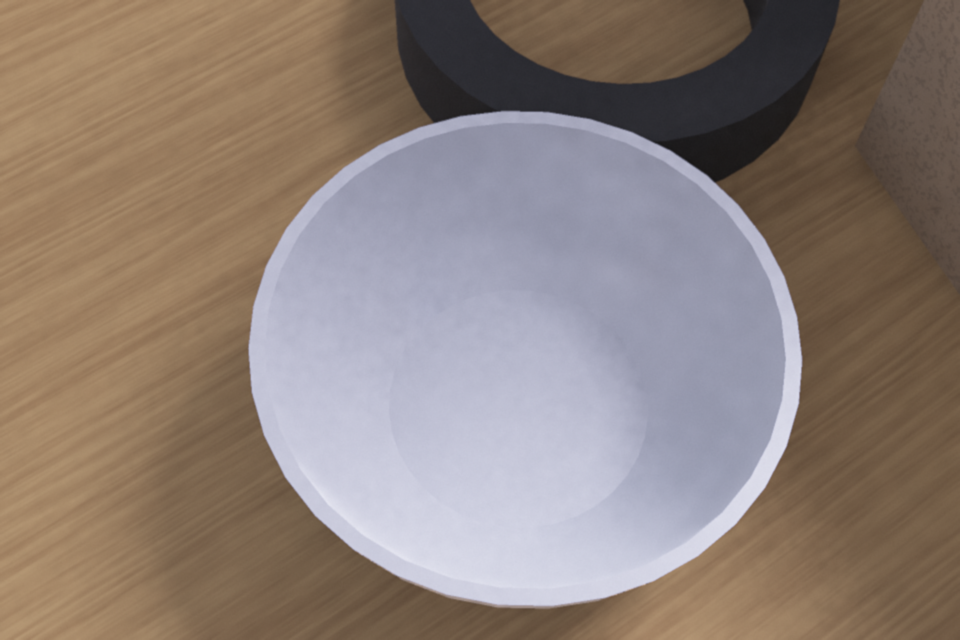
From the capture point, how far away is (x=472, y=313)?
276mm

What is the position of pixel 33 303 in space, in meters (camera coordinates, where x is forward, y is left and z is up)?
(0.281, 0.102, 0.004)

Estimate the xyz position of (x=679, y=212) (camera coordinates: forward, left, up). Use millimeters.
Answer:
(261, -42, 23)

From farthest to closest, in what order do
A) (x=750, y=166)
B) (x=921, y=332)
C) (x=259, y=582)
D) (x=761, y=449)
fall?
(x=750, y=166)
(x=921, y=332)
(x=259, y=582)
(x=761, y=449)

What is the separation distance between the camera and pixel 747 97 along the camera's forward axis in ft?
0.921

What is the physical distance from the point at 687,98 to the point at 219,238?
4.46 inches

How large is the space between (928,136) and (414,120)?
0.121m

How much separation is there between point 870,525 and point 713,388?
4.4 cm

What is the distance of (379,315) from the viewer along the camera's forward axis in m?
0.269

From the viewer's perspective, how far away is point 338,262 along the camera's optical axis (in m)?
0.261

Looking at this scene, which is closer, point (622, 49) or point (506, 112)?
point (506, 112)

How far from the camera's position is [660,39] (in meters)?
0.319

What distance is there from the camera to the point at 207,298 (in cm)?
28.2

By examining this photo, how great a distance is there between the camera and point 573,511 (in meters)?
0.255

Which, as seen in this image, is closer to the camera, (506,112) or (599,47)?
(506,112)

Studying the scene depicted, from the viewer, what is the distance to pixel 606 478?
0.259 metres

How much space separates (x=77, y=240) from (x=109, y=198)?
1.3 cm
